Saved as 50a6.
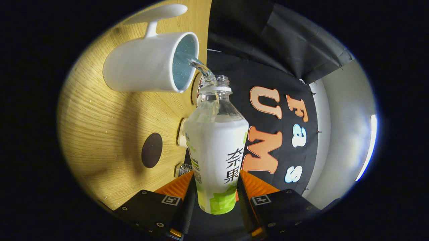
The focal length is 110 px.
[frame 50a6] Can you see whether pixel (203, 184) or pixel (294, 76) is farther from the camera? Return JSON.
{"result": "pixel (294, 76)"}
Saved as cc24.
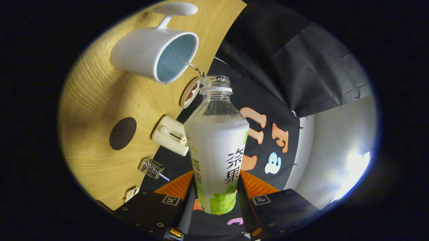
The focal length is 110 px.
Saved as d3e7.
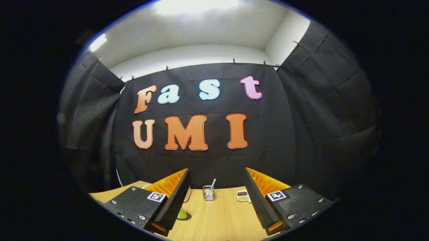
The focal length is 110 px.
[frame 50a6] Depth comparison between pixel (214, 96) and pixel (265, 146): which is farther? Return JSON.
{"result": "pixel (265, 146)"}
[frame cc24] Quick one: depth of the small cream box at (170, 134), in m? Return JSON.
{"result_m": 0.383}
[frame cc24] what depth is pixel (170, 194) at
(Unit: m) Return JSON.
{"result_m": 0.075}
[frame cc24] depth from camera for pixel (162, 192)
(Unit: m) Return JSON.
{"result_m": 0.075}
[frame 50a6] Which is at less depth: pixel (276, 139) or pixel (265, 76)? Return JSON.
{"result": "pixel (276, 139)"}
